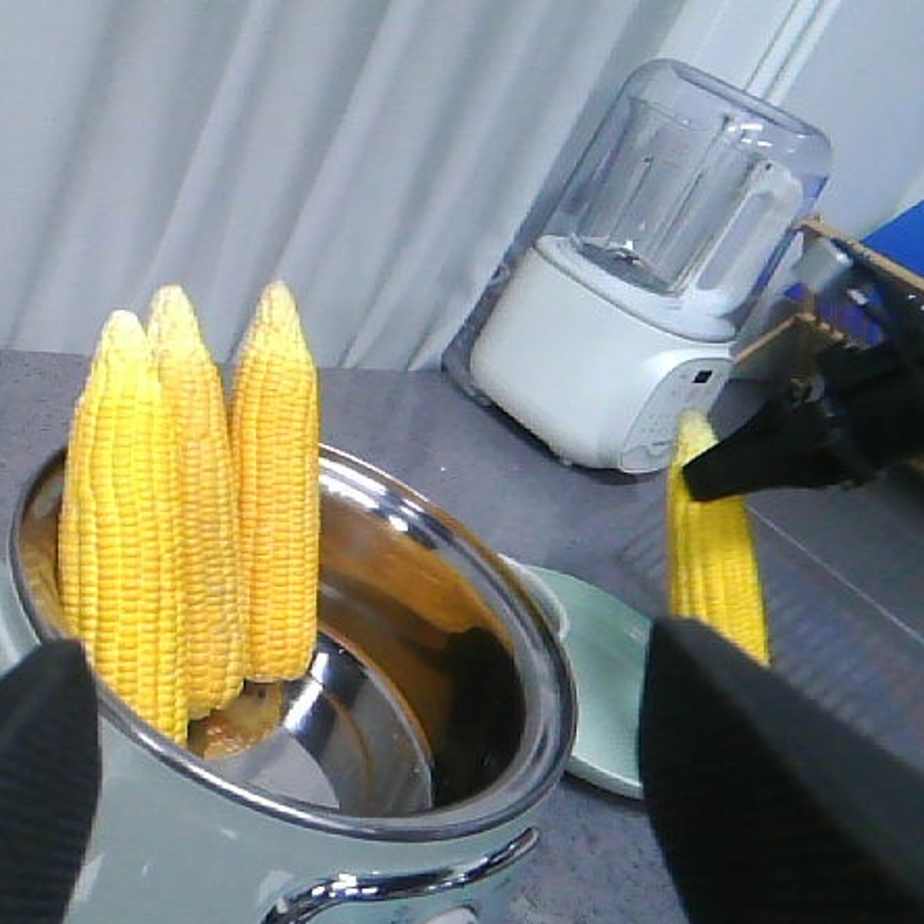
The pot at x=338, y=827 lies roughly 221 mm from the fingertips.
